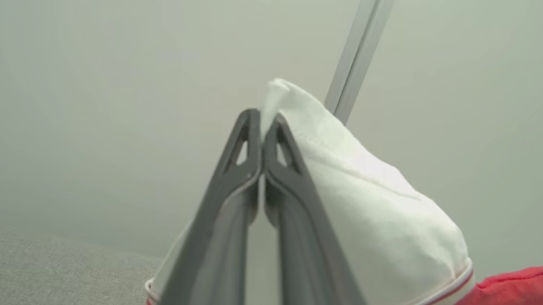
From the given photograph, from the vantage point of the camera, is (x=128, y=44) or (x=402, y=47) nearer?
(x=128, y=44)

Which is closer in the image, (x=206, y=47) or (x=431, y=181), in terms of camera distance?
(x=206, y=47)

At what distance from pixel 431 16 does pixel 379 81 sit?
6.92 inches

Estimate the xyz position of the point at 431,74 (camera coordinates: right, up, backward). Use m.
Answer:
(0.350, 0.171, -0.772)

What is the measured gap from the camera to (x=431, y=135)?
2.682ft

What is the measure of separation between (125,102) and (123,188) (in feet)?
0.580

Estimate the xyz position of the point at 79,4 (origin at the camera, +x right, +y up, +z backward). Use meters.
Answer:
(-0.349, 0.267, -0.576)

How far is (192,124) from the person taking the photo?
687 mm

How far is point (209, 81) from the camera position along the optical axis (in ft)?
2.188

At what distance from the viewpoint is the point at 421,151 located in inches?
32.49

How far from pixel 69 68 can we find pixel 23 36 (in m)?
0.096

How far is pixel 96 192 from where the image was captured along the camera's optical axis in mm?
691

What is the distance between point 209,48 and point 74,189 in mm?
389

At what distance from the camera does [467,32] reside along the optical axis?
76.0 centimetres

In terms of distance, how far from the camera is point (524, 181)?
911 mm

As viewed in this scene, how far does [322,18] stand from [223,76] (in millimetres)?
230

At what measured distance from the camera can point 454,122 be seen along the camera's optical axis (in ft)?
2.689

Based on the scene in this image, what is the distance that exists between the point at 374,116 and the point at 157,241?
0.535 m

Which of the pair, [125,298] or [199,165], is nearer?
[125,298]

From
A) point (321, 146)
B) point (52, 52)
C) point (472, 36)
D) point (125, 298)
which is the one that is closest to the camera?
point (321, 146)

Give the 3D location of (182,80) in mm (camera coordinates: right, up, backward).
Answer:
(-173, 140, -657)

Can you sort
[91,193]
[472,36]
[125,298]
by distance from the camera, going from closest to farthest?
1. [125,298]
2. [91,193]
3. [472,36]

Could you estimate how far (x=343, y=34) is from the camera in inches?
27.42
